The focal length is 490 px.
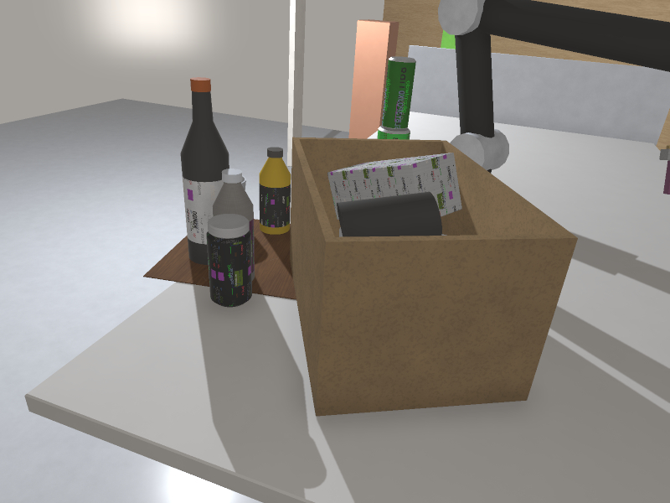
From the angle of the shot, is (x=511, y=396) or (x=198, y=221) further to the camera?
(x=198, y=221)

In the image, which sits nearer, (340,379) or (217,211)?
(340,379)

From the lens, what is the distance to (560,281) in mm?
526

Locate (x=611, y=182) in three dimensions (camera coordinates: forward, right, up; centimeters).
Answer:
(142.8, 79.9, 20.0)

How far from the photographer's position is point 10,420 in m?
1.65

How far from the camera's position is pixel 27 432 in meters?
1.61

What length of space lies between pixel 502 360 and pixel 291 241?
0.41 metres

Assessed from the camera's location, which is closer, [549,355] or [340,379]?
[340,379]

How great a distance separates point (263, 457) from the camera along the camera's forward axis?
50.9 cm

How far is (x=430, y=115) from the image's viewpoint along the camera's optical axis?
2.13 m

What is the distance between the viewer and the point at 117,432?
531mm

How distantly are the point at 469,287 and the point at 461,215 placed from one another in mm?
270

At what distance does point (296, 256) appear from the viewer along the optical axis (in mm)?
767

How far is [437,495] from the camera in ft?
1.58

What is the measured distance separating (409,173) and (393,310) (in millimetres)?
184

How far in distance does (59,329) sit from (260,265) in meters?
1.63

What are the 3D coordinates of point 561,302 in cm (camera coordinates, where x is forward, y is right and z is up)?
(81.8, 37.5, -8.4)
